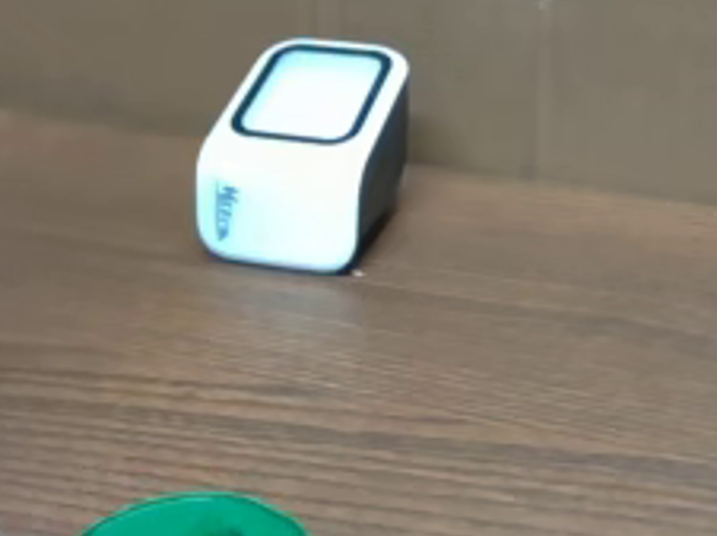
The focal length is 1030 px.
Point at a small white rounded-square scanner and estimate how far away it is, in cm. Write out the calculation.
Position in the image: (306, 147)
Opposite edges: (204, 143), (402, 165)
Apparent size = sqrt((402 - 204)^2 + (165 - 143)^2) = 199 px
Actual size ≈ 10.5 cm
Distance = focal length * actual size / apparent size = 1030 * 10.5 / 199 = 54.3 cm
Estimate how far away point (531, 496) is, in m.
0.383
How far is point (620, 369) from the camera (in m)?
0.460
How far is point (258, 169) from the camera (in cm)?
51.9
